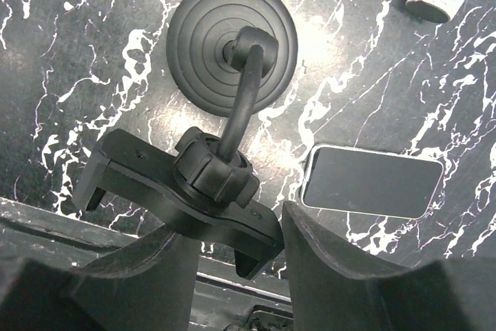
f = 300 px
Input: The phone is to the right of the end effector, true? (Y/N)
Output: Y
Input: How far forward is the phone, measured from the fingertips along where the gripper points?
Output: 12 cm
